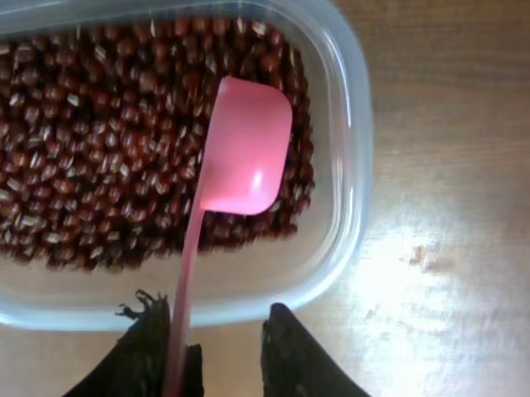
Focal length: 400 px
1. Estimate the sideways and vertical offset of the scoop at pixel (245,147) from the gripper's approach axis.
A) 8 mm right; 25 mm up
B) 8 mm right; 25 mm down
A) 8 mm right; 25 mm up
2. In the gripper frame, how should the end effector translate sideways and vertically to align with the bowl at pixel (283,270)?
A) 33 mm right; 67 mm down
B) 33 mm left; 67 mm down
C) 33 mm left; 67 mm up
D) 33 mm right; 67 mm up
A) 33 mm right; 67 mm down
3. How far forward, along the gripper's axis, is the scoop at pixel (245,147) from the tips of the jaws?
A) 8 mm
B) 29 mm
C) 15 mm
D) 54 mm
D) 54 mm
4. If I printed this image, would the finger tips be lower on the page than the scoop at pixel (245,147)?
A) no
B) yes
B) yes
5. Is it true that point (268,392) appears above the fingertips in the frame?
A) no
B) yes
A) no
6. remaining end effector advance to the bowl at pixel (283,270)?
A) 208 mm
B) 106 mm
B) 106 mm
